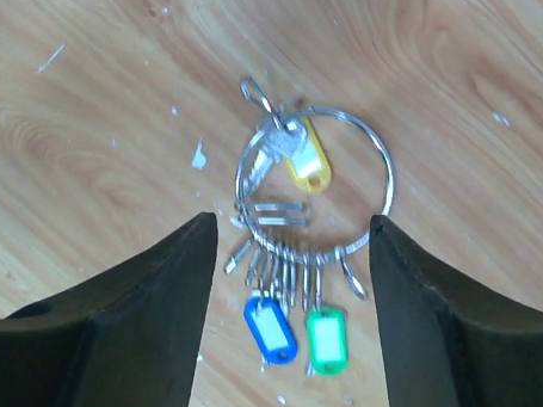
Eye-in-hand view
Could you tell me the width of the green tag at (327,322)? In cm, please. Number only. 2.2
Grasp planning: width of the blue tag at (263,314)? In cm, please. Number only. 2.2
Find the distance between the blue tag at (263,314) and the camera. In cm, please. Number only. 27.5
Tell me the distance between the camera and the green tag at (327,322). In cm, please. Number only. 27.4
